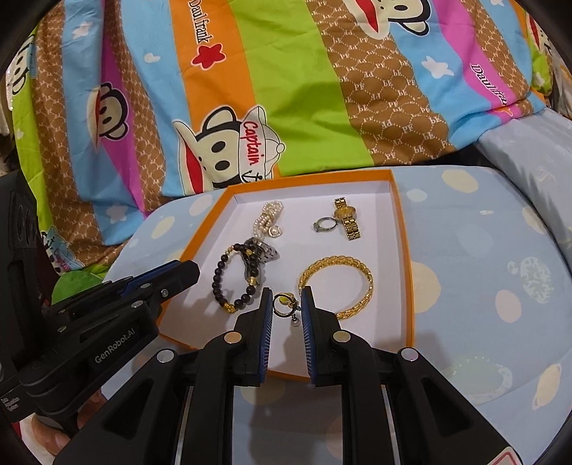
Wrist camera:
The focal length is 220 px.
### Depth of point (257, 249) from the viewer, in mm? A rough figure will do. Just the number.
204

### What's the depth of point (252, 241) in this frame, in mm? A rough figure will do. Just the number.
212

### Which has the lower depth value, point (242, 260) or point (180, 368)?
point (180, 368)

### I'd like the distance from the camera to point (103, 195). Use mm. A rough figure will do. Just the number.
412

